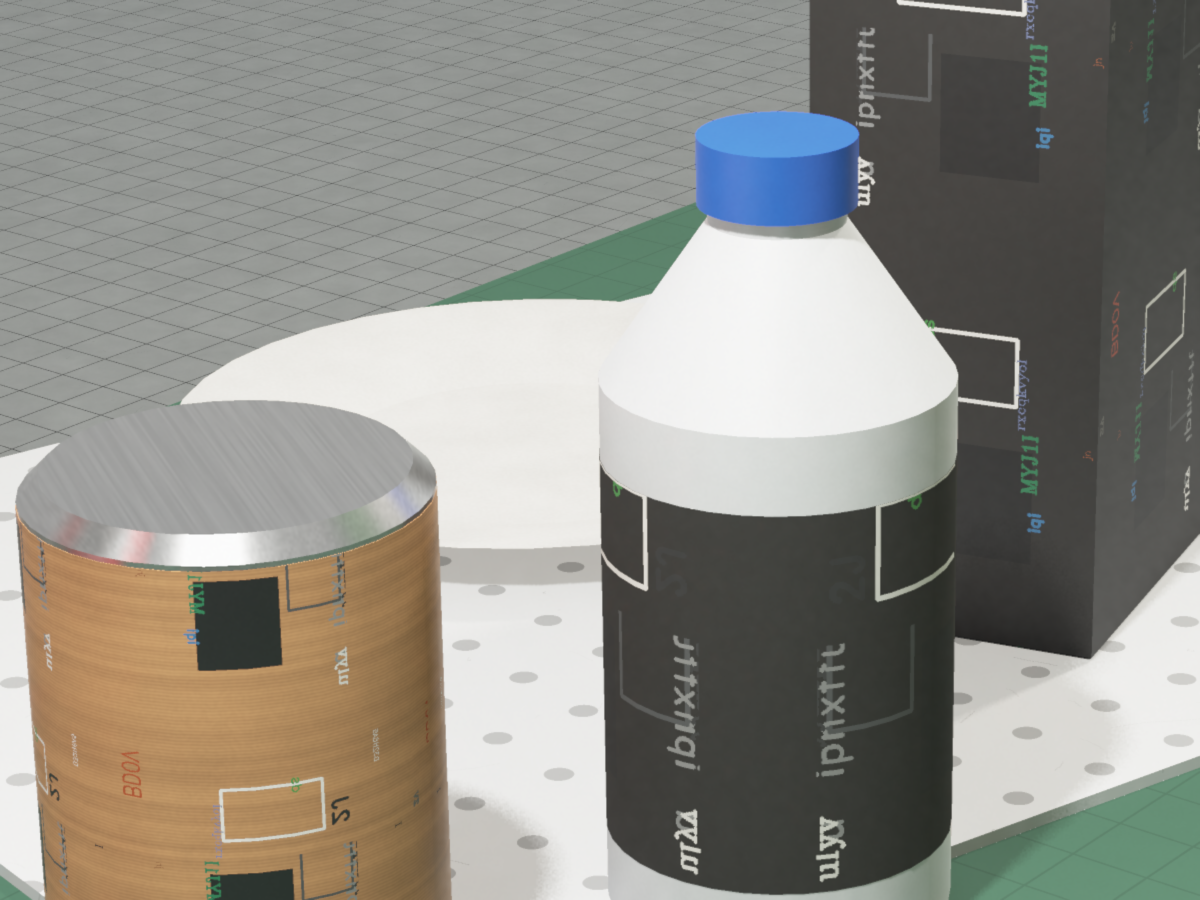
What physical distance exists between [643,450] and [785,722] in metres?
0.057

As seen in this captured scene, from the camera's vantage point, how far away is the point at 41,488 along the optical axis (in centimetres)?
68.7

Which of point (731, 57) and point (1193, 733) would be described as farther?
point (731, 57)

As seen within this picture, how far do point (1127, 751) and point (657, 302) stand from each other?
17.0cm

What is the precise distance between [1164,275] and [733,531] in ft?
0.673

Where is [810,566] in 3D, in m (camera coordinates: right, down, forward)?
(0.038, 0.021, 0.722)

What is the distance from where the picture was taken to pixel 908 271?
86.7cm

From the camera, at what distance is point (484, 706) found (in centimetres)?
86.3

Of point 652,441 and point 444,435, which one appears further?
point 444,435

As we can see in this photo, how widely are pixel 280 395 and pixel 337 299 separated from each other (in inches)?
121.16

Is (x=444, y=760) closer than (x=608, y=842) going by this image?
Yes

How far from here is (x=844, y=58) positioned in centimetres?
85.7

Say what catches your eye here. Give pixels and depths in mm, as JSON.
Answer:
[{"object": "bottle", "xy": [778, 549], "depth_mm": 720}]

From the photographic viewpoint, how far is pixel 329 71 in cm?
491.5

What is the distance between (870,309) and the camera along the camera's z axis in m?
0.724

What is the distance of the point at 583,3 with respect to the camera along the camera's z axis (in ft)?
17.084

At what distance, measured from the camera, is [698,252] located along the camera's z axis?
28.71 inches

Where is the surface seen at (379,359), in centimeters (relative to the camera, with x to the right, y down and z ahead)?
(-5.8, -2.4, 104.5)
